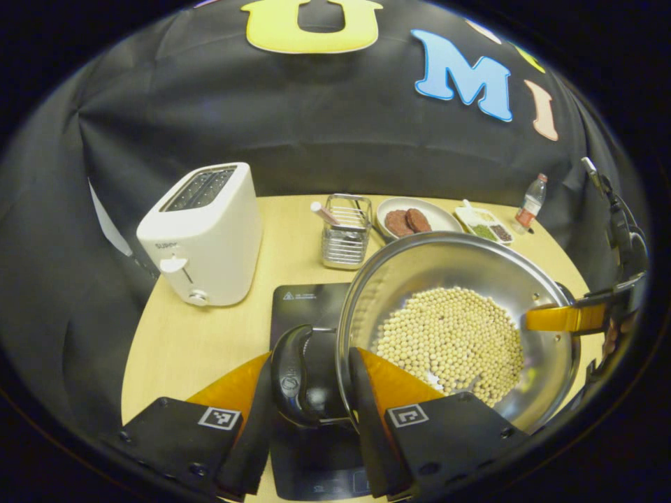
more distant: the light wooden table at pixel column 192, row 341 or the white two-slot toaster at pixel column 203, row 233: the light wooden table
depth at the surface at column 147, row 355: 0.204 meters
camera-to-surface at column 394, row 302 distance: 0.225 meters
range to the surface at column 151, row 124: 0.289 meters
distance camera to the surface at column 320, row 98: 0.360 meters
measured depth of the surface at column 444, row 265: 0.239 meters
